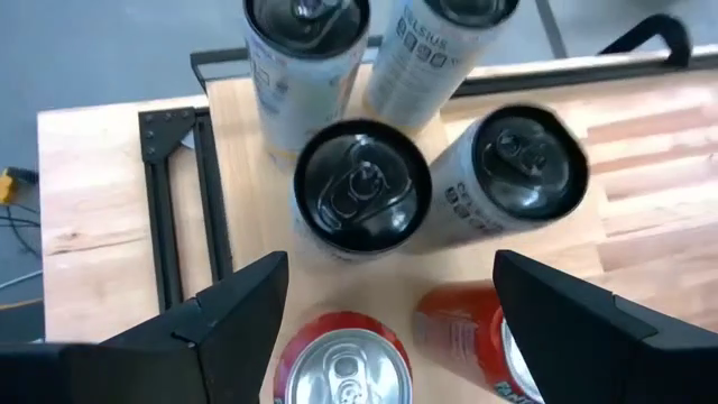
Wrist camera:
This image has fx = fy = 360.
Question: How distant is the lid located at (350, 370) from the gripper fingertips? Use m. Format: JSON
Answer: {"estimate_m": 0.070}

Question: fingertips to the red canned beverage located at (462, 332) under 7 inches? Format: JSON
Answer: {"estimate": true}

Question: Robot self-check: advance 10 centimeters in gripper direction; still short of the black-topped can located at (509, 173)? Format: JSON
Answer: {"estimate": false}

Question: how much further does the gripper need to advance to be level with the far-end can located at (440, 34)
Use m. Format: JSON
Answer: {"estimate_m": 0.094}

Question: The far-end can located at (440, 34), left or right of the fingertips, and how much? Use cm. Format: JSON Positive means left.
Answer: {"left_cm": -2.7}

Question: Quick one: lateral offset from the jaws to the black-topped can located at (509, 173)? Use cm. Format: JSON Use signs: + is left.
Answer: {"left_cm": -5.2}

